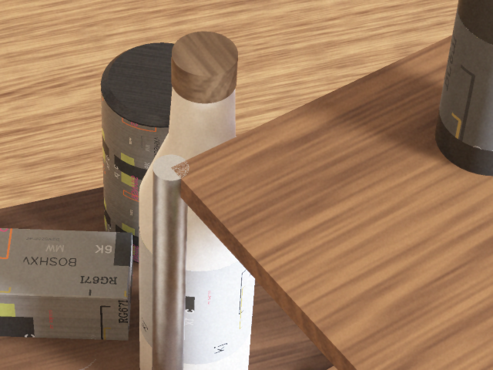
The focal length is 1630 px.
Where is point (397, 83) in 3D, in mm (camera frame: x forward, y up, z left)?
(730, 45, -67)

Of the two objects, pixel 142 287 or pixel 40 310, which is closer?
pixel 142 287

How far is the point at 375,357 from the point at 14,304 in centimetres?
31.8

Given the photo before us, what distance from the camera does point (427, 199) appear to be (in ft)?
2.238

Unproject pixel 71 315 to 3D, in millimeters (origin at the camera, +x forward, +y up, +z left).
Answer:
(897, -72, 96)

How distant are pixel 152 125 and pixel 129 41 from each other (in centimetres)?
154.7

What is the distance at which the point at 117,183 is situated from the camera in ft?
2.985

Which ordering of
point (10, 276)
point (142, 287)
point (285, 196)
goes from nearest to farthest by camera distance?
point (285, 196), point (142, 287), point (10, 276)

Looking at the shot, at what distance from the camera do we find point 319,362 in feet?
2.981

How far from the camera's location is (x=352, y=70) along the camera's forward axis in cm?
237.3

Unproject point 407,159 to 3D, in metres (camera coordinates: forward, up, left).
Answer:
(0.698, 0.011, -0.069)

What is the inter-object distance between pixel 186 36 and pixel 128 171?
16.8 cm

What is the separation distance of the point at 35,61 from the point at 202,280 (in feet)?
5.226

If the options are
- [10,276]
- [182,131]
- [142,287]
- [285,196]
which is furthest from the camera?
[10,276]

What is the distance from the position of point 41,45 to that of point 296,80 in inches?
14.77

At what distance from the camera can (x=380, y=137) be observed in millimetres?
706

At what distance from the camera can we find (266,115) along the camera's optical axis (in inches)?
90.60

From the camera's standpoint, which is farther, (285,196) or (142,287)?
(142,287)

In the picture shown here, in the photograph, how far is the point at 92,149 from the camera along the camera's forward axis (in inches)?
88.16

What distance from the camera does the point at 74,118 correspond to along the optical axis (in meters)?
2.280

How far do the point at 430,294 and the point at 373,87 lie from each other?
12.0 cm

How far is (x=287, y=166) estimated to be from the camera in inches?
27.24
